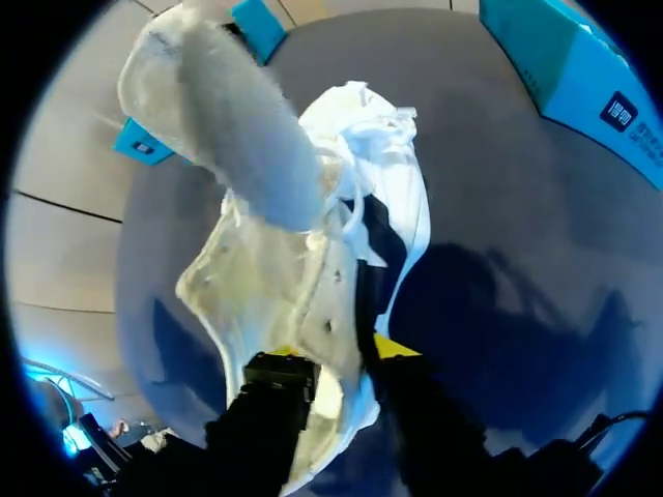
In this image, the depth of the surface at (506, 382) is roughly 12.0 centimeters.
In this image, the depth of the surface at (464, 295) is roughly 14.3 centimeters.
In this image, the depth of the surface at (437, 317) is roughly 14.8 centimeters.
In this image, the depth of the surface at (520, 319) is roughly 12.5 centimeters.
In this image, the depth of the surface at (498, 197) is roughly 14.2 centimeters.
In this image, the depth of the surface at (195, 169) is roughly 27.0 centimeters.
